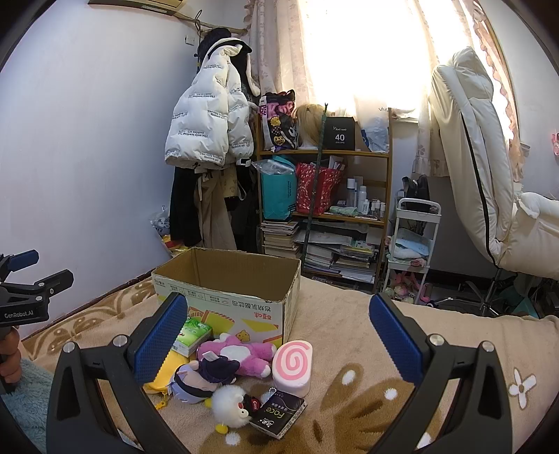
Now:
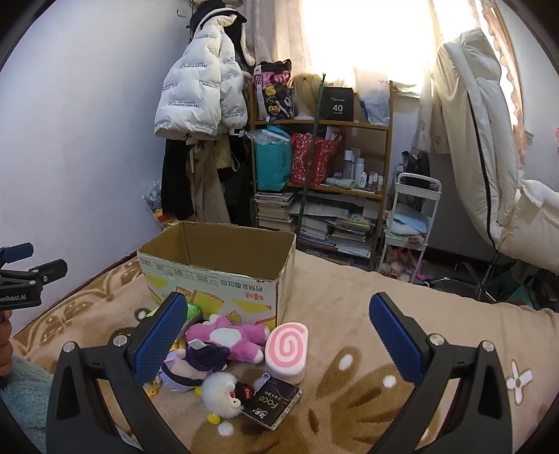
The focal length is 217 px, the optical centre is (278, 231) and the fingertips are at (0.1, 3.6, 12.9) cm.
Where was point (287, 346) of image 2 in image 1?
[293, 361]
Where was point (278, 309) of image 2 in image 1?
[285, 328]
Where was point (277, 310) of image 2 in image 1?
[283, 329]
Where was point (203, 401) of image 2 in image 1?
[212, 411]
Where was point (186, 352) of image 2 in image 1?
[199, 364]
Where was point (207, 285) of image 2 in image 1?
[219, 305]
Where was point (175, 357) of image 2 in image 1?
[188, 369]
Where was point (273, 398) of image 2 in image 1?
[279, 409]
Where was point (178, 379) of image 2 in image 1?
[189, 390]
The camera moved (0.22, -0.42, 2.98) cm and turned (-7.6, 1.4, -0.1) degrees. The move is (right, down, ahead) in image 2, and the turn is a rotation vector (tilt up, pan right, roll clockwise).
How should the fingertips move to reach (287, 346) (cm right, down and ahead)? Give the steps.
Match in image 1: (293, 361)
Lens distortion: too large to triangulate
Depth by eye ≈ 24.5 cm
Right of the camera ≈ 1.2 cm
Down from the camera ≈ 14.4 cm
Offset = (right, down, depth) − fingertips = (1.2, 14.4, 24.5) − (0.1, 3.6, 12.9) = (1.1, 10.8, 11.6) cm
Between the fingers? no
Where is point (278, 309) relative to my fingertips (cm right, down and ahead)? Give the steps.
Match in image 1: (285, 328)
Lens distortion: too large to triangulate
Depth by eye ≈ 28.3 cm
Right of the camera ≈ 0.1 cm
Down from the camera ≈ 10.6 cm
Offset = (right, down, depth) − fingertips = (0.1, 10.6, 28.3) − (0.1, 3.6, 12.9) = (0.0, 7.0, 15.4) cm
Between the fingers? no
